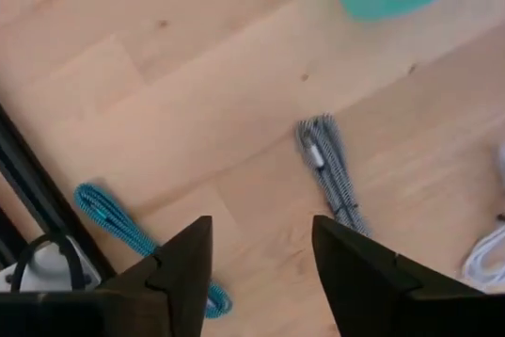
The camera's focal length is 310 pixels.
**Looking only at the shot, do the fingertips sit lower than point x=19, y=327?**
no

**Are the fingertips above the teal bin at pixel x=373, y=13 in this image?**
no

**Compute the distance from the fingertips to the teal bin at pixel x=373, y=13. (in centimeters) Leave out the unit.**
21.7

